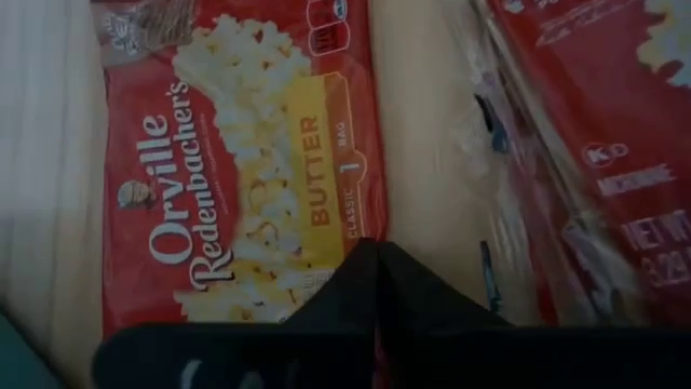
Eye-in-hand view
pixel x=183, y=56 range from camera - 11.7 centimetres.
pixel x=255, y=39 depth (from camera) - 11.0 centimetres.
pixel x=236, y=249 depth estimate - 10.8 centimetres.
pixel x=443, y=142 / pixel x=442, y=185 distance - 1.1 centimetres.
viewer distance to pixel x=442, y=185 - 8.8 centimetres.
